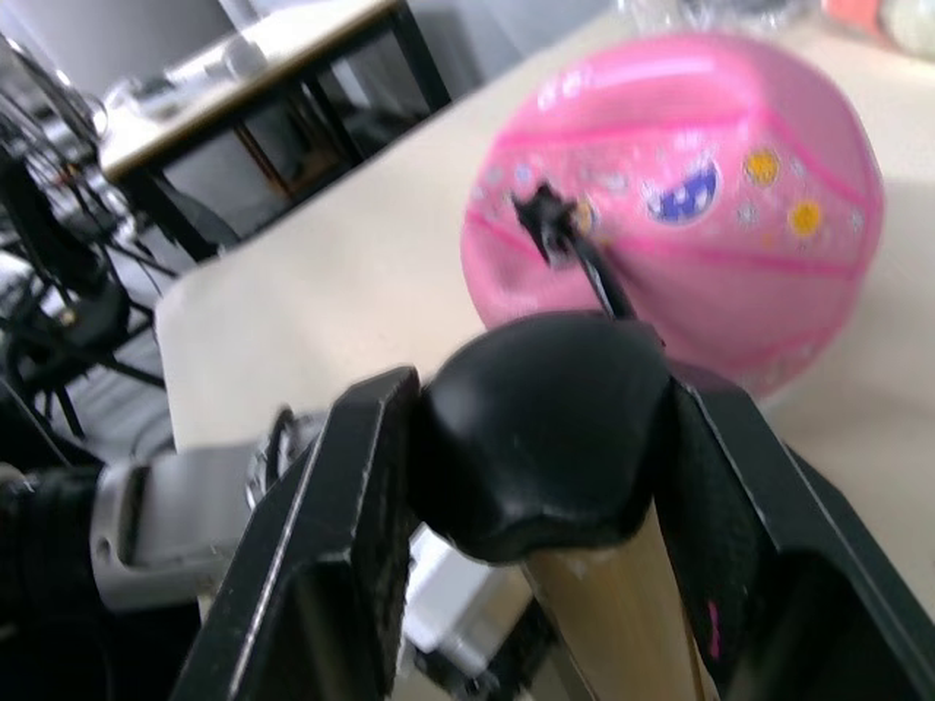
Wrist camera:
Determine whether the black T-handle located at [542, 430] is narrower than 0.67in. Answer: Nope
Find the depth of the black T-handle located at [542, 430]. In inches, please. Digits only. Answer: 2.9
